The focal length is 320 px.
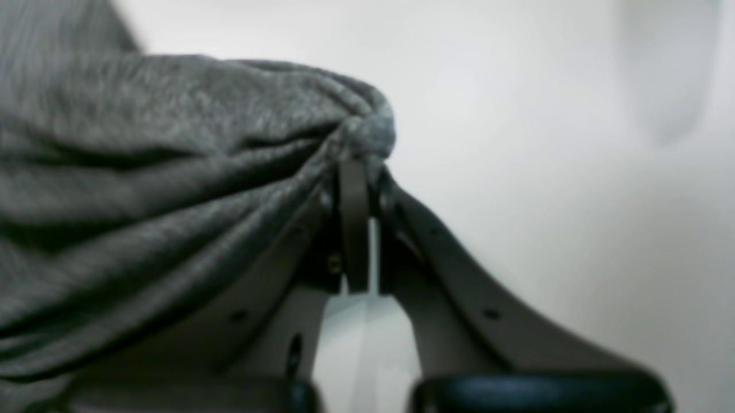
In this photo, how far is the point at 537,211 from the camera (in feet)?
0.609

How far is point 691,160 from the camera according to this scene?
7.84 inches

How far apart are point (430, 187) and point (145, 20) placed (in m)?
0.179

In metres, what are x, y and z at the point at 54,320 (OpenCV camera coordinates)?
(-0.136, 0.049, 0.134)

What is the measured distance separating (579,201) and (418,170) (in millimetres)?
100

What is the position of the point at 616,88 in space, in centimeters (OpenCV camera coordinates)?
(15.5, -7.4, 19.5)

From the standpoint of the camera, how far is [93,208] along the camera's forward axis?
5.37 inches

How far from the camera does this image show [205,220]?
138mm

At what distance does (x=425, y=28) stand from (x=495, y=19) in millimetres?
44

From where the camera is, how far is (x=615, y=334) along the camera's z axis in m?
0.187

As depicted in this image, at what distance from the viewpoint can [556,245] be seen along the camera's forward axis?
0.186 metres

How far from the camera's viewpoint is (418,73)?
18.2 centimetres

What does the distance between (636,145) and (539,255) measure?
0.313ft

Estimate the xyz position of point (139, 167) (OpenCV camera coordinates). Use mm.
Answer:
(-104, -18, 142)

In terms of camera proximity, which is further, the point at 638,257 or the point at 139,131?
the point at 638,257

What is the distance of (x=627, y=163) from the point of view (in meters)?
0.194

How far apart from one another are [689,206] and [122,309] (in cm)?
32.1

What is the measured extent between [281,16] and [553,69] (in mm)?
164

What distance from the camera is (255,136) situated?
0.469 feet

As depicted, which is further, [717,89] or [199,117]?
[717,89]
